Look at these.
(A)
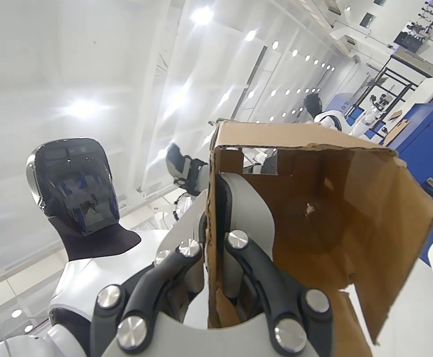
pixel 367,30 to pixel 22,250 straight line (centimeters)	969
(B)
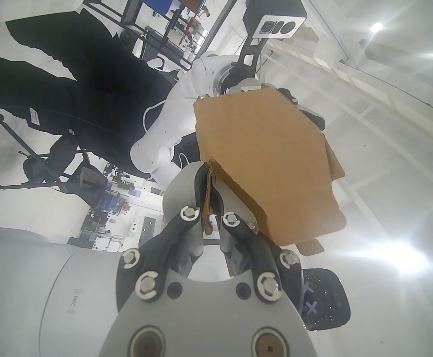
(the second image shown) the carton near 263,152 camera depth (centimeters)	11
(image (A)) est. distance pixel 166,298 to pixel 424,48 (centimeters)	703
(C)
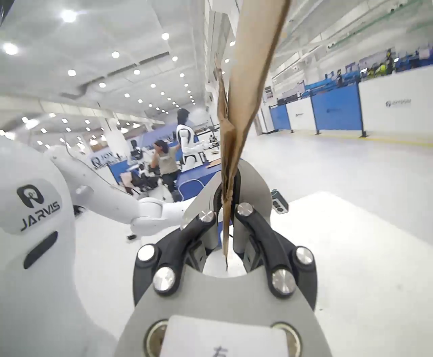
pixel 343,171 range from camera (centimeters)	234
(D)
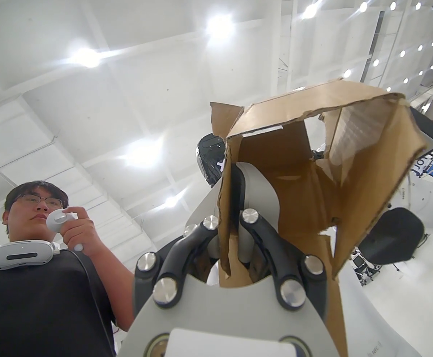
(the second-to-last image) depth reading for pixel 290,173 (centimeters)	282
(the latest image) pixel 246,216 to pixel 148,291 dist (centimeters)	5
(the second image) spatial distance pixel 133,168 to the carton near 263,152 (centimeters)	60
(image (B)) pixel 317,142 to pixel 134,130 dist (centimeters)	61
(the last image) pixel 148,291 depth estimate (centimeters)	6
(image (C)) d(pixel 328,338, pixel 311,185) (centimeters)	218
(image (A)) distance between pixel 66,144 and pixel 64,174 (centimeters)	7
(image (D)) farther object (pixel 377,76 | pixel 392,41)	pixel 377,76
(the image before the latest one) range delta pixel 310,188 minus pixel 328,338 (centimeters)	188
